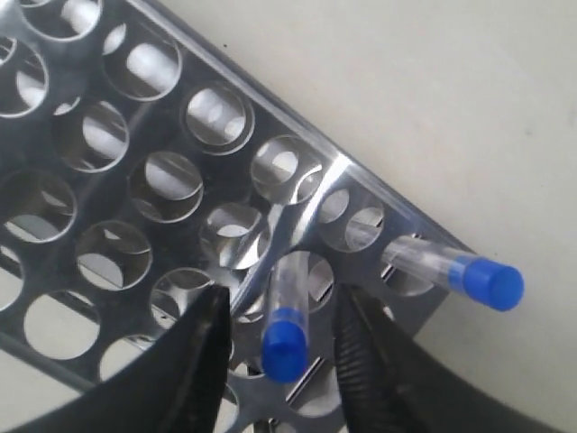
Measure the straight-line distance from the spot at pixel <345, 121> to the blue-capped tube at pixel <287, 338>. I need it in centimeters. Number only. -> 14.3
So how far away from us is the spot at pixel <423, 202> in this picture (centimeters)? Number only. -> 24.1
How far does the camera sit from the spot at pixel <227, 324> (centimeters)? Number only. -> 10.7
